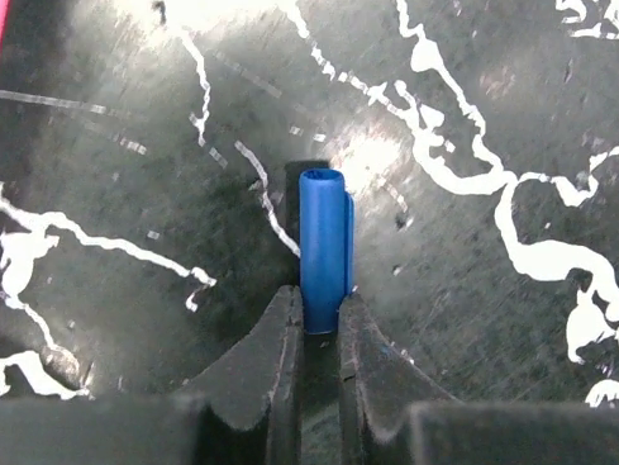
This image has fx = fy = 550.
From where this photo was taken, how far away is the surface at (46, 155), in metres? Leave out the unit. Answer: 0.132
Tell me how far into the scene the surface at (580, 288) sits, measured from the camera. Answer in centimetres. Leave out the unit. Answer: 16.1
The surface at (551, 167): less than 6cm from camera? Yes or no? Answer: no
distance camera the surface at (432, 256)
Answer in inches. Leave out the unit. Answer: 6.0
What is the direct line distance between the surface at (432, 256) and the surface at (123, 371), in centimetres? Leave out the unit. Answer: 9.1
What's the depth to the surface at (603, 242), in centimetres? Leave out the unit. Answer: 15.8
